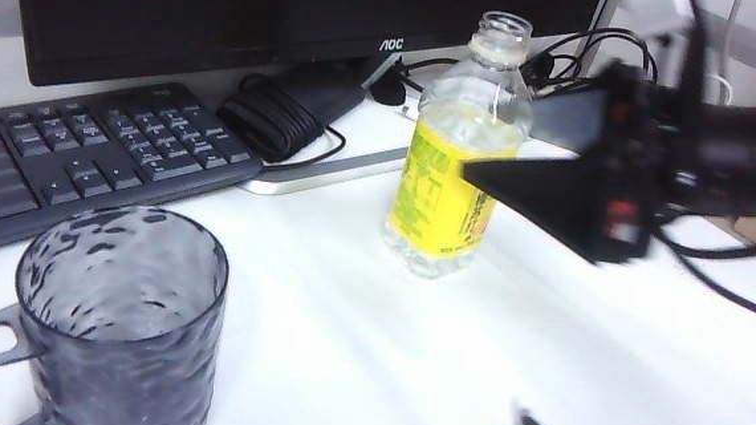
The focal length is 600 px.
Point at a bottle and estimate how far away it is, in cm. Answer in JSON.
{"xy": [478, 106], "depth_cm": 33.2}
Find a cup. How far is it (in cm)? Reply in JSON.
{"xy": [114, 320], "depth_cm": 28.3}
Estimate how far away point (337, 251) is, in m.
0.405
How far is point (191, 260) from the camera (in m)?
0.257
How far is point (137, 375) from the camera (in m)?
0.213
